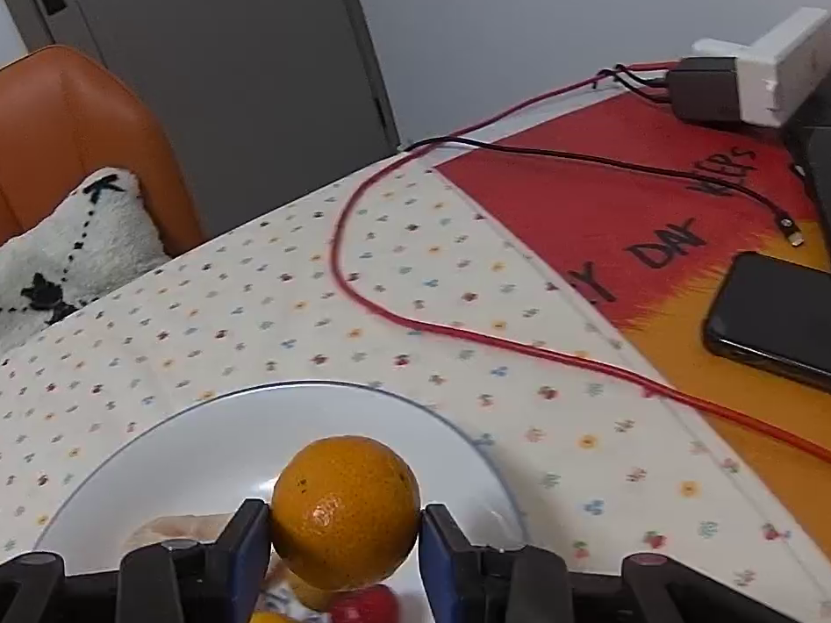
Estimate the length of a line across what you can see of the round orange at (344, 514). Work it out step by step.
Physical span ≈ 3.3 cm
Endpoints: (344, 436), (344, 590)
Span in the image = 590 - 436 = 154 px
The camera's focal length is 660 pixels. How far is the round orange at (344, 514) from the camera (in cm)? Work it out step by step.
Distance = focal length × physical span / span in the image = 660 × 3.3 / 154 = 14.1 cm
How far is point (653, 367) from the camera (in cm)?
27.8
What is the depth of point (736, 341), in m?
0.27
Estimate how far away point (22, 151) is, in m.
0.79
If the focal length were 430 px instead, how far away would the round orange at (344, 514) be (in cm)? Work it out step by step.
Distance = focal length × physical span / span in the image = 430 × 3.3 / 154 = 9.2 cm
